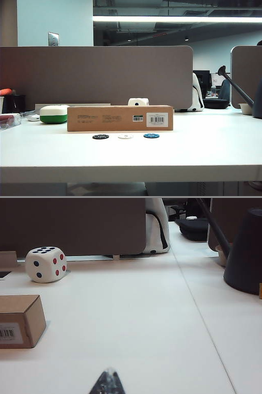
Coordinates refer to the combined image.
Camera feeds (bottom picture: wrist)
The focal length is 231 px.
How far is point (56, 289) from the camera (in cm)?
58.6
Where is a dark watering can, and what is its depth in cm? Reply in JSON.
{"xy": [261, 250], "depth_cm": 49.1}
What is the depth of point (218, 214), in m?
0.697
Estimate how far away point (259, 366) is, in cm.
32.5
